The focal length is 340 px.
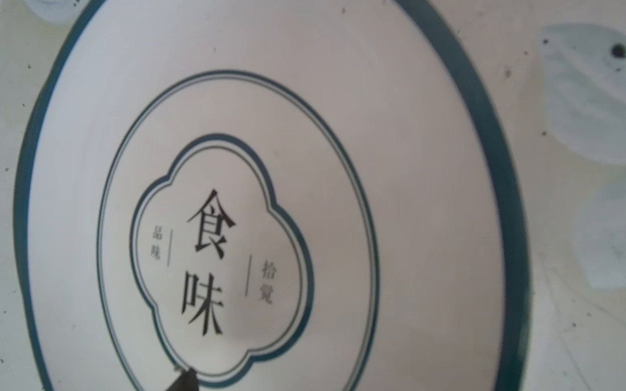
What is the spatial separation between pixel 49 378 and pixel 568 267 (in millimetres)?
200

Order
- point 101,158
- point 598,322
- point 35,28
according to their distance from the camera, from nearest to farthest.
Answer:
point 598,322 < point 101,158 < point 35,28

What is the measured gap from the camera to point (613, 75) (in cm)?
10.7

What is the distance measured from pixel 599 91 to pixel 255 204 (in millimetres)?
117

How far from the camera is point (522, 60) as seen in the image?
0.113 m

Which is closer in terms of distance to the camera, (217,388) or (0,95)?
(217,388)

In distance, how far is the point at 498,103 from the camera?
0.116 meters

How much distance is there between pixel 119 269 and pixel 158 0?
0.094m

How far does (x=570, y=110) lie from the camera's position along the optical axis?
11.0 cm

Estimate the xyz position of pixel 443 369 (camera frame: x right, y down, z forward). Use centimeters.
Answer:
(3.5, 4.3, 8.9)

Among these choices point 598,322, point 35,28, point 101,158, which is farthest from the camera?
point 35,28

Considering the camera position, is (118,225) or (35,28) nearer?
(118,225)

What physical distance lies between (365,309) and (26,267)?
143 mm

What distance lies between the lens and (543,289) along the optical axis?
0.376 feet

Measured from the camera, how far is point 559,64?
111 mm

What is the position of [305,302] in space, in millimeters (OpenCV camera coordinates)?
(-2, 32, 107)

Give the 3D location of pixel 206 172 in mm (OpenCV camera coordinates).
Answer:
(-37, -7, 119)

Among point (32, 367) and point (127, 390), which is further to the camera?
point (32, 367)

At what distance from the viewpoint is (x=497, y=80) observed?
11.6cm

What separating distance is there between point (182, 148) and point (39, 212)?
73 mm

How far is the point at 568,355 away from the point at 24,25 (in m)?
0.273

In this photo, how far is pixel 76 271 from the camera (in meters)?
0.137

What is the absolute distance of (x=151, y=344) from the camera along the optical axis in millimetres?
127
